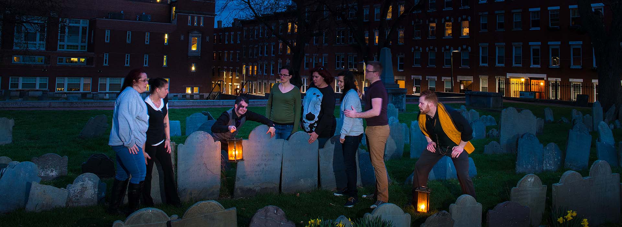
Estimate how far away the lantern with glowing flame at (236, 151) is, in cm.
685.2
